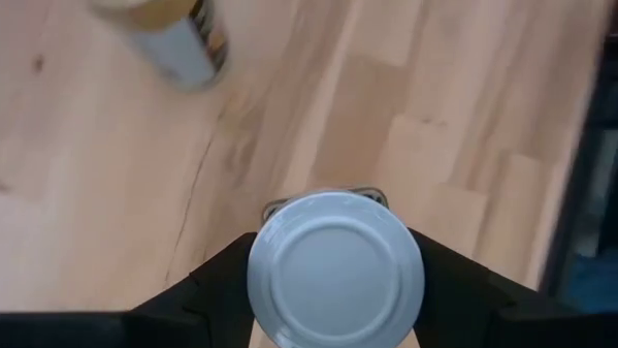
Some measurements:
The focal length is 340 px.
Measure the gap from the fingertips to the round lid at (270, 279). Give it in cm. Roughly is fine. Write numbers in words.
three centimetres
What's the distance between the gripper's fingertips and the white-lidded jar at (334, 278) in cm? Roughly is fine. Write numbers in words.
three centimetres
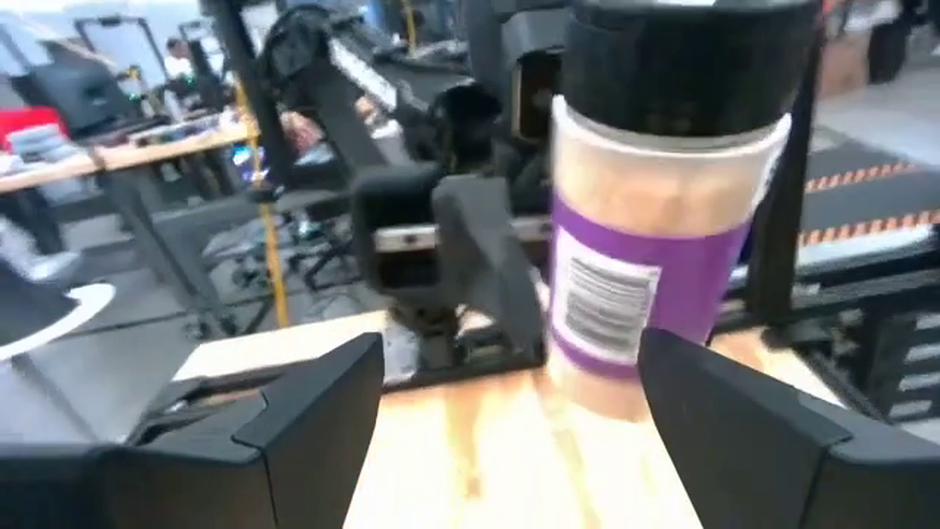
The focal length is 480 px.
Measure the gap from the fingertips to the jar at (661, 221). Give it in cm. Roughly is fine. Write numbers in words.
four centimetres
